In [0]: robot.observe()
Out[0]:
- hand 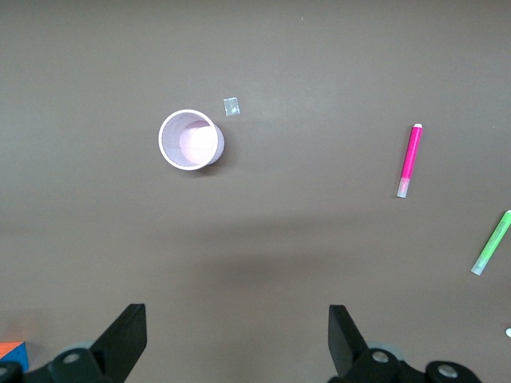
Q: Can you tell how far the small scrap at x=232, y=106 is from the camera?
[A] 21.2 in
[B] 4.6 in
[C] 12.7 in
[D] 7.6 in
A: A
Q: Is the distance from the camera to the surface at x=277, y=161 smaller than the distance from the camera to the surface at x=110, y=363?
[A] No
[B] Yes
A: A
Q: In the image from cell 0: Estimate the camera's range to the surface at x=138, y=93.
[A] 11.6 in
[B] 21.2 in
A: B
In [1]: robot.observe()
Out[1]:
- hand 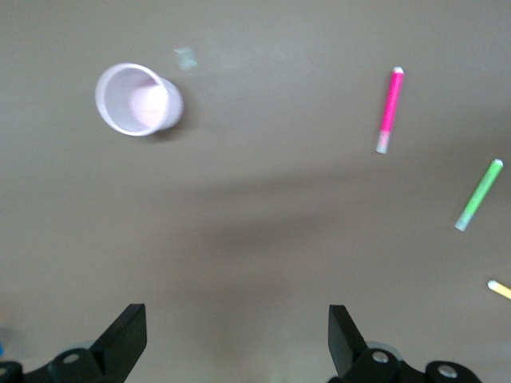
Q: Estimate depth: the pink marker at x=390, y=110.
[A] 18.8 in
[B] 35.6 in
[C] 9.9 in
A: A
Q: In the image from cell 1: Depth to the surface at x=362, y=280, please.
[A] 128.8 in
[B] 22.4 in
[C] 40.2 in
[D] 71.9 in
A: B
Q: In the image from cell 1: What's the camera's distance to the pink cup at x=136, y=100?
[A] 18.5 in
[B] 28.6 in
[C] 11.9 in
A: A
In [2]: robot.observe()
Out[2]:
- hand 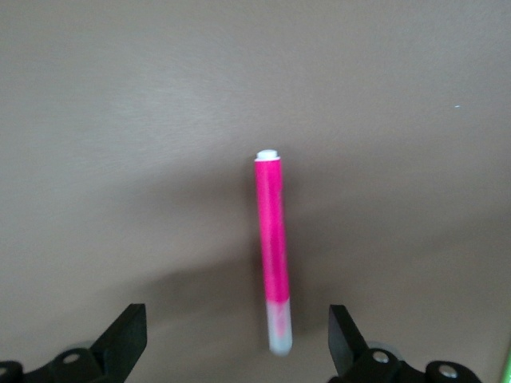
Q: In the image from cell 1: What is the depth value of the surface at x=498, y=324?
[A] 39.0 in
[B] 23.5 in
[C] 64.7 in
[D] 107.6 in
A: B
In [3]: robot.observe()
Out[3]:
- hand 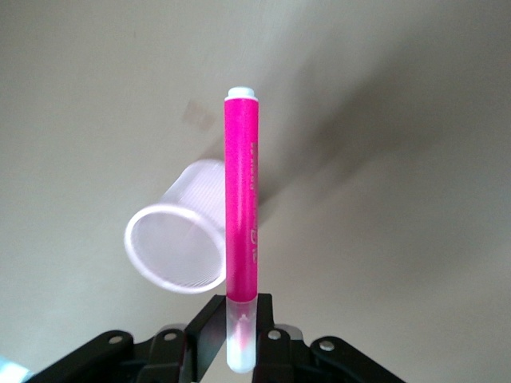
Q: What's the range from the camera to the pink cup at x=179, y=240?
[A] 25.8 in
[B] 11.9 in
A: B
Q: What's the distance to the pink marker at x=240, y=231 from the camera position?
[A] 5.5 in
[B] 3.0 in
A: A
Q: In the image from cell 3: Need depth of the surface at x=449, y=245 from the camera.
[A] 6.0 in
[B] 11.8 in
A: B
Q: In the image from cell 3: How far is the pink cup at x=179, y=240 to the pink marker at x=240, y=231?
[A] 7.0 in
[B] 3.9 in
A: A
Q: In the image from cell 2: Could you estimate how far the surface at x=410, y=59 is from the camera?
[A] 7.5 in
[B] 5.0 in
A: A
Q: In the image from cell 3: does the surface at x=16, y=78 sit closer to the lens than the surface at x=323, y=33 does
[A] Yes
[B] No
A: B
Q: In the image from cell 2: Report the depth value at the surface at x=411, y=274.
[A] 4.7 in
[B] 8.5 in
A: B
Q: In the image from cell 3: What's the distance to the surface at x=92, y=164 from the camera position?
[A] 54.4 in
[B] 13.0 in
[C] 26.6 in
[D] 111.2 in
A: B
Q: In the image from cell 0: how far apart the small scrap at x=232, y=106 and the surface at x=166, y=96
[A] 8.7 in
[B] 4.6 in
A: B
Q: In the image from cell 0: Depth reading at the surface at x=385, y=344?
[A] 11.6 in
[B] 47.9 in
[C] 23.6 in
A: C
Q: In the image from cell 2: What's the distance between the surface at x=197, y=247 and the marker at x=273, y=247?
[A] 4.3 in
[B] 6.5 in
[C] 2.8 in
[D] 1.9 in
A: D
